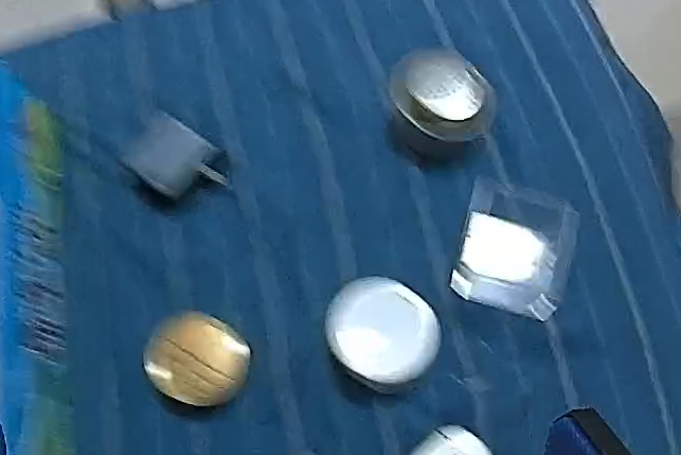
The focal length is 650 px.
Were this image turned on its side clockwise, would the white round lid be shown above or below the grey charger plug?
Below
Calling sorted(objects, key=lambda o: o.y) on pixel coordinates with y pointing down, which is first, the white round lid or the grey charger plug?
The grey charger plug
To move the gold round tin at (196, 360) to the centre of the picture, should it be slid right or left?
Right
To move the view from the white round lid over to the grey charger plug, should the camera pan left or right?
Left
If your eyes travel down the frame, which of the grey charger plug or the white round lid is the final one they meet?
The white round lid
